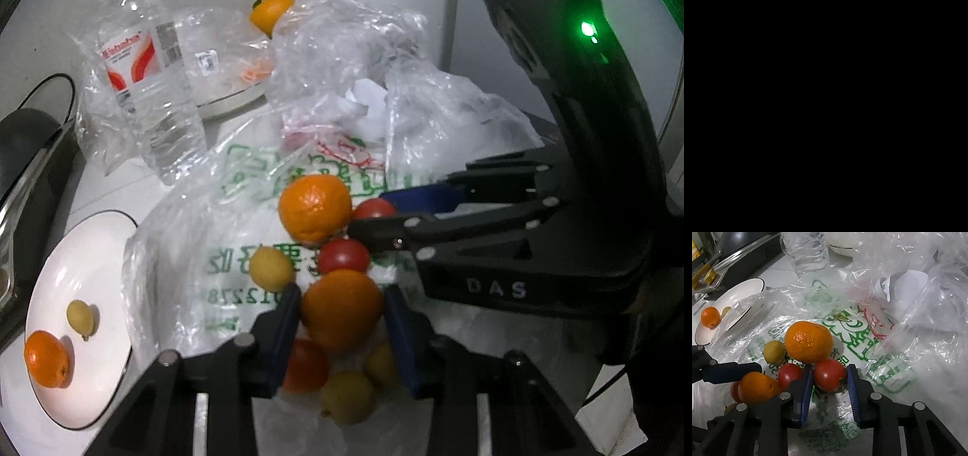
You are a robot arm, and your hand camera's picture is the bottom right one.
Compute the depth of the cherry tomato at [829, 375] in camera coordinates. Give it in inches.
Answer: About 4 inches.
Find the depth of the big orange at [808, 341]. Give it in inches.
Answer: About 5 inches.
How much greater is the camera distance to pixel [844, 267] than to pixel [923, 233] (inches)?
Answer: About 7 inches.
